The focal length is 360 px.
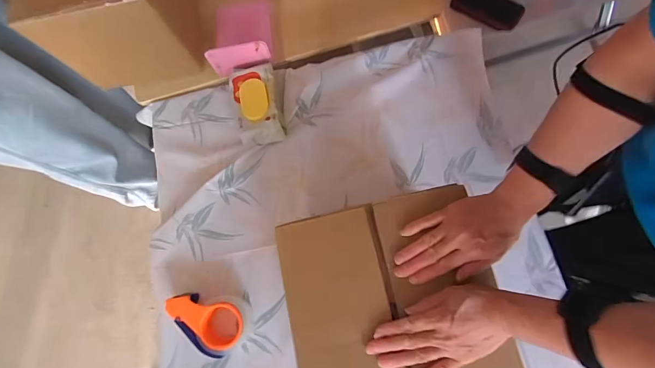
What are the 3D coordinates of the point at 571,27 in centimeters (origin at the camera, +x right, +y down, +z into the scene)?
(68.4, -44.2, 101.4)

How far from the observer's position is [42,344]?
1163 millimetres

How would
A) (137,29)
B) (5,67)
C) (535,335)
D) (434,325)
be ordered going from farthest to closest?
(137,29) > (5,67) > (434,325) > (535,335)

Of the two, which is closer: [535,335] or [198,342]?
[535,335]

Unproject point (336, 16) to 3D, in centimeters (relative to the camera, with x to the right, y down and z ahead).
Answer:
(2.1, -42.2, 88.6)

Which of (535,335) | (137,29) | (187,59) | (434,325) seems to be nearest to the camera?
(535,335)

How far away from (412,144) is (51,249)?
1.27 meters

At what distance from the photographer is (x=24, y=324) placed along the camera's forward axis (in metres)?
1.17

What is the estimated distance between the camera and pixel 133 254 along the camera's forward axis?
1.25 m

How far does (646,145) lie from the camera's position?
1.182ft

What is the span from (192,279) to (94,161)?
44.2 centimetres

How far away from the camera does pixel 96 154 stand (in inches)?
35.11

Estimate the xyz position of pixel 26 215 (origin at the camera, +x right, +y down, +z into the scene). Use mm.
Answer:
(-1062, 109, 1242)

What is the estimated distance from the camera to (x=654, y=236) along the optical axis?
0.43 meters

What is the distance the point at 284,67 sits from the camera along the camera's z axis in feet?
2.73

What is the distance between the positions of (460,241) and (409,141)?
36.5cm

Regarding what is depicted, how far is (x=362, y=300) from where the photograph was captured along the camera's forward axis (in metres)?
0.46

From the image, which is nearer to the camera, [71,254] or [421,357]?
[421,357]

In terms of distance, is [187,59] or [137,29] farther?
[187,59]

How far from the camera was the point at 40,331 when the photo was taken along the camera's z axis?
117.2 centimetres

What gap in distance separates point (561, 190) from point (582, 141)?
6.1cm

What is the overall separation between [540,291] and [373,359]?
0.42 meters

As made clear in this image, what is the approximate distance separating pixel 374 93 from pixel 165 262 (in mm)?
566
